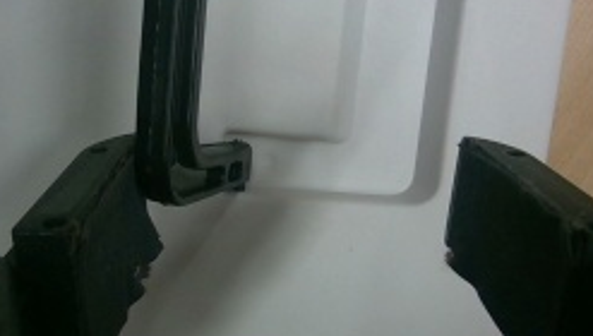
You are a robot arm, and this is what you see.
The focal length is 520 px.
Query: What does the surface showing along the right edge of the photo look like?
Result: Light brown wood
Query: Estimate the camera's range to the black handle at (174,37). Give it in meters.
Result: 0.072
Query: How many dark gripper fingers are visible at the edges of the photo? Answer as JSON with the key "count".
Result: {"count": 2}
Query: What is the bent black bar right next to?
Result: The gripper's left finger
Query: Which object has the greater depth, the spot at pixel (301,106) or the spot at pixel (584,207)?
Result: spot at pixel (301,106)
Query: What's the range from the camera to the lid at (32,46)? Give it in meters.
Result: 0.118
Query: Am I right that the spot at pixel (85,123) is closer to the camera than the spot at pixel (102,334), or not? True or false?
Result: false
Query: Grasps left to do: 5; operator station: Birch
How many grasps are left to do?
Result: 5 grasps
